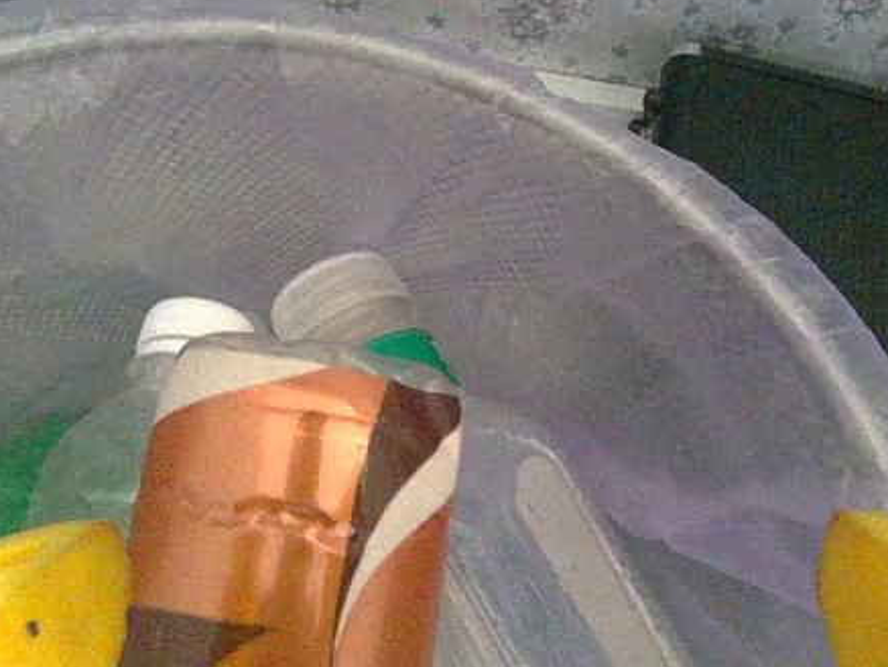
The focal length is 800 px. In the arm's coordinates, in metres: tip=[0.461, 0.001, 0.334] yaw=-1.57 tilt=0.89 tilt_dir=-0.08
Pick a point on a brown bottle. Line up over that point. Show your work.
Brown bottle: pixel (287, 543)
Where the gripper would land: (439, 586)
Error right in the image ≈ -0.026 m
Error up in the image ≈ 0.006 m
Image right, in the arm's axes = (cos(yaw), sin(yaw)) = (cos(-1.57), sin(-1.57)) = (0.001, -1.000)
Image up, in the arm's axes = (-sin(yaw), cos(yaw)) = (1.000, 0.001)
Move = error right * image right + error up * image up = -0.026 * (0.001, -1.000) + 0.006 * (1.000, 0.001) = (0.006, 0.026) m
New position = tip + move = (0.461, 0.001) + (0.006, 0.026) = (0.467, 0.027) m
Distance to move = sqrt(0.006^2 + 0.026^2) = 0.027 m
Already lined up (within 0.02 m)? 0.027 >= 0.02, so no
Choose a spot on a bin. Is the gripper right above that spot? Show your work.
Bin: pixel (653, 243)
Where the gripper would land: (439, 586)
Error right in the image ≈ 0.042 m
Error up in the image ≈ 0.065 m
Image right, in the arm's axes = (cos(yaw), sin(yaw)) = (cos(-1.57), sin(-1.57)) = (0.001, -1.000)
Image up, in the arm's axes = (-sin(yaw), cos(yaw)) = (1.000, 0.001)
Move = error right * image right + error up * image up = 0.042 * (0.001, -1.000) + 0.065 * (1.000, 0.001) = (0.065, -0.042) m
New position = tip + move = (0.461, 0.001) + (0.065, -0.042) = (0.526, -0.041) m
Distance to move = sqrt(0.065^2 + (-0.042)^2) = 0.077 m
Lined up (within 0.02 m)? 0.077 >= 0.02, so no
